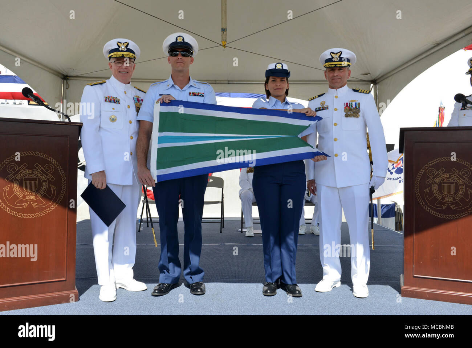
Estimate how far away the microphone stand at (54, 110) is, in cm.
275.4
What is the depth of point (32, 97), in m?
2.76
